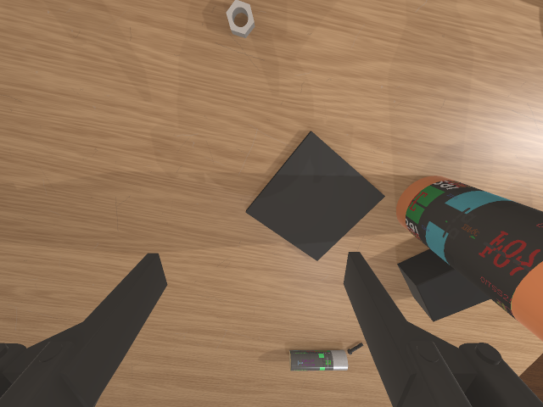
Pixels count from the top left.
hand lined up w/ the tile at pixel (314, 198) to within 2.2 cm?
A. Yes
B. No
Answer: B
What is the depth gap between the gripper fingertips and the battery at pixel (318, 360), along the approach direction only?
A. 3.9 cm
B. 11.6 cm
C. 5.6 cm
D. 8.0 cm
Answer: D
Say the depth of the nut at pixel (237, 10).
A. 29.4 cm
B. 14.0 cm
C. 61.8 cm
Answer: B
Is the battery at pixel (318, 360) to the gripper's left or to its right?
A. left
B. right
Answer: B
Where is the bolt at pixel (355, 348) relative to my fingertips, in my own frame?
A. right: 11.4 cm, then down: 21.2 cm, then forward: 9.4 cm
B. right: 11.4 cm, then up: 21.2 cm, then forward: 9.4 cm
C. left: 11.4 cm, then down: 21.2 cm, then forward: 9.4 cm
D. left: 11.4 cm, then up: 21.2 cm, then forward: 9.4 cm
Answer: A
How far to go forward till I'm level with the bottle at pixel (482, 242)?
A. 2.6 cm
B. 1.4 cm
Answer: A
